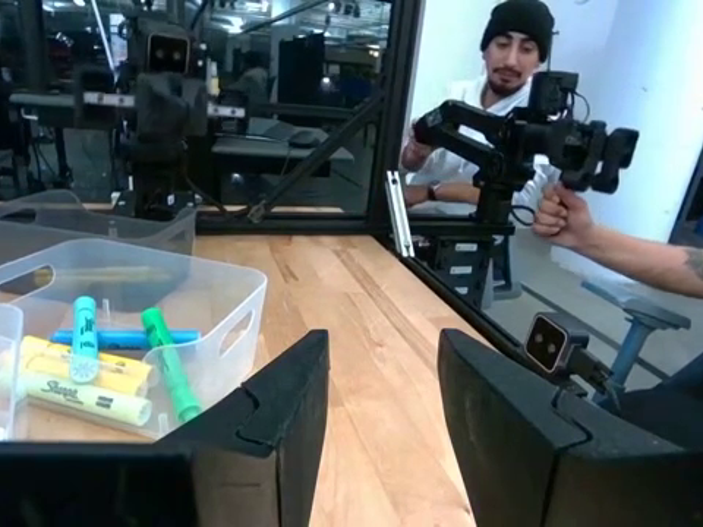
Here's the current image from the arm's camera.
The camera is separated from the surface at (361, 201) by 89 centimetres.
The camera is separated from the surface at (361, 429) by 36 centimetres.
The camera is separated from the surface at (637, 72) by 244 centimetres.
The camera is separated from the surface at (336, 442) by 34 centimetres.
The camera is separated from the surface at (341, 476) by 31 centimetres.
